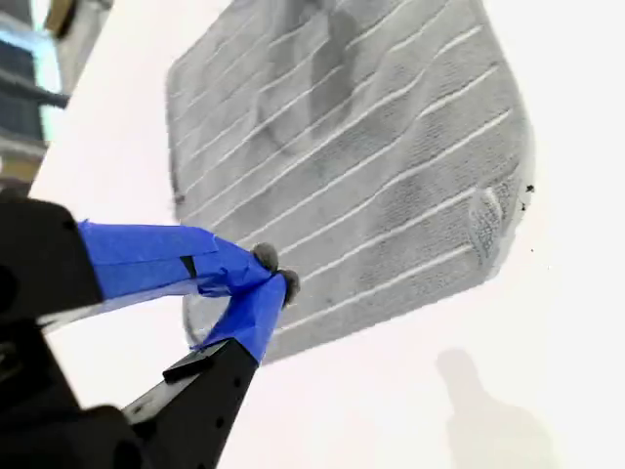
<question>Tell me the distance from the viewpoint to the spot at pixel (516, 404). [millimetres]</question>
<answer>192 millimetres</answer>
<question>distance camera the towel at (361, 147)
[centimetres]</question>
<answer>25.0 centimetres</answer>
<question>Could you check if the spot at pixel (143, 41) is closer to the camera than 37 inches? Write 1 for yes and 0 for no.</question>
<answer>1</answer>
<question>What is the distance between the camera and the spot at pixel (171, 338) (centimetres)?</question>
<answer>36.0 centimetres</answer>
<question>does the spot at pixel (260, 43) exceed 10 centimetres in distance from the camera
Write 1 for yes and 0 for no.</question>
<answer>1</answer>
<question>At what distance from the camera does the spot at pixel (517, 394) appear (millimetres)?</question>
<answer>192 millimetres</answer>
